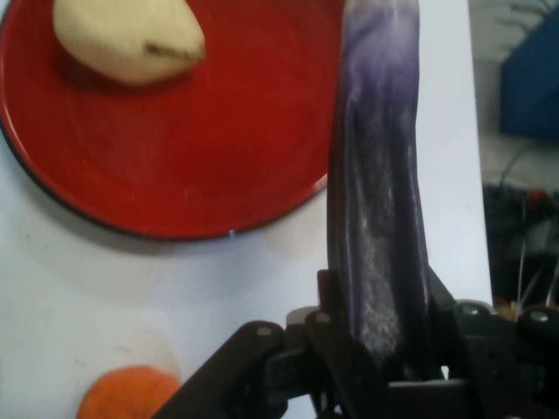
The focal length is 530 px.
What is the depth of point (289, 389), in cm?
13.1
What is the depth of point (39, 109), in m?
0.344
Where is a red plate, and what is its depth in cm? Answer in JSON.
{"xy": [202, 148], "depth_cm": 36.3}
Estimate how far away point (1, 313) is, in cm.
32.8
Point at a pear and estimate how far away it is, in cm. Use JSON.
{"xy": [127, 39], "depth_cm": 31.4}
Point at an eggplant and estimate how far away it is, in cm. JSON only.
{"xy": [382, 201], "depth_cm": 16.7}
